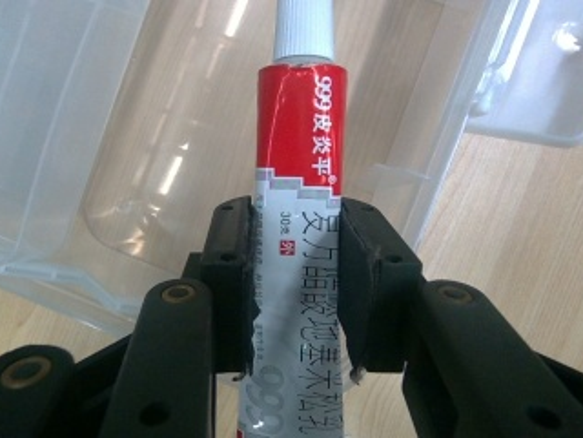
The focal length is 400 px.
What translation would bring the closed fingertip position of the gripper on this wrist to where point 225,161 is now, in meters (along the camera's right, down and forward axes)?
(-0.043, -0.045, 0.139)

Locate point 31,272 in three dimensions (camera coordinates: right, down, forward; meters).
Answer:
(-0.092, 0.019, 0.132)

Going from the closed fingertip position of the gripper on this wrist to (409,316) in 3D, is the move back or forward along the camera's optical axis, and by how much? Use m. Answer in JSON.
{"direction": "back", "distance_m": 0.033}

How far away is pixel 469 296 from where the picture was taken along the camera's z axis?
77 millimetres

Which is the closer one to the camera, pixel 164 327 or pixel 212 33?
pixel 164 327

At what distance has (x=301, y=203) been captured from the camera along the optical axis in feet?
0.317

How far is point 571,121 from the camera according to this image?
145 mm

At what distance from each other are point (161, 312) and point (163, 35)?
0.779ft

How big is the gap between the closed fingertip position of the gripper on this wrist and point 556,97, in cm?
11.1

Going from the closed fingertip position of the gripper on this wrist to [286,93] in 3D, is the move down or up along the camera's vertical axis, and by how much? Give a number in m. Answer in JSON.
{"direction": "up", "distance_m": 0.037}

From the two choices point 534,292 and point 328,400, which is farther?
point 534,292

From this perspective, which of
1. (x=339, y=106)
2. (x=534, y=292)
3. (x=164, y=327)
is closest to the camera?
(x=164, y=327)

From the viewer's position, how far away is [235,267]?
0.254ft

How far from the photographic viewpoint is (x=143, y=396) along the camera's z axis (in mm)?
51

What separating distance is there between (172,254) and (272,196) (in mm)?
176

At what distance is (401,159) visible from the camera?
242 mm

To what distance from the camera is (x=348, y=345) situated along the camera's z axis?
9.2cm

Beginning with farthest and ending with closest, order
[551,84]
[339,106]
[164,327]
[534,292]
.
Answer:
[534,292]
[551,84]
[339,106]
[164,327]

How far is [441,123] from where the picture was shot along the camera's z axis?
0.160 metres

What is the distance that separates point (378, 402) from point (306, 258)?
0.631 feet

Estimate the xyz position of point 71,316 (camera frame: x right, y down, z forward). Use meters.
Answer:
(-0.150, 0.067, 0.257)

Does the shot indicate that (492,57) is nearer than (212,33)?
Yes

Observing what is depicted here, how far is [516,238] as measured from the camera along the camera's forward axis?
24.6 cm

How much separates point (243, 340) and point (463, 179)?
0.205 metres

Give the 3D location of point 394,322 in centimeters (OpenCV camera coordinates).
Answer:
(2.1, 2.1, 8.2)

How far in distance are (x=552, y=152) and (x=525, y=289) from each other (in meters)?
0.082

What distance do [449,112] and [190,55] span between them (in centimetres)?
17.0
